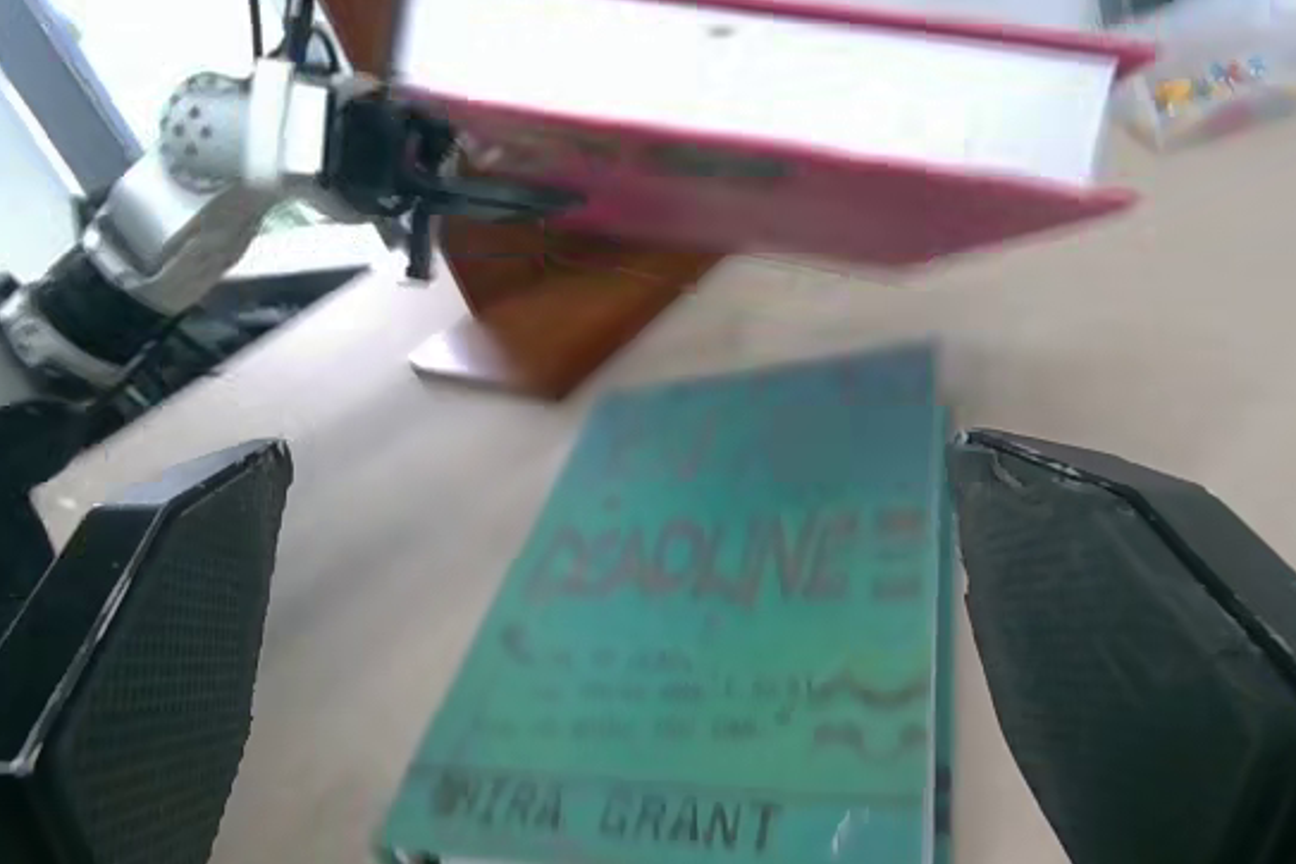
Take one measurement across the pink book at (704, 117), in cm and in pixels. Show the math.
True span ~ 20.6 cm
Opposite edges: (390, 79), (1093, 165)
Span in the image = sqrt((1093 - 390)**2 + (165 - 79)**2) = 708 px
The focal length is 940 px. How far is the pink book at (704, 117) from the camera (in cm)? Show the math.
Depth = focal length * true span / span in the image = 940 * 20.6 / 708 = 27.4 cm
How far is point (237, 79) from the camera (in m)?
0.400
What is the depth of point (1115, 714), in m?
0.070
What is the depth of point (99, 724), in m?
0.061
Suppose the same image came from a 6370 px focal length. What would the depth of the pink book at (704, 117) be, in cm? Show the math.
Depth = focal length * true span / span in the image = 6370 * 20.6 / 708 = 185.3 cm
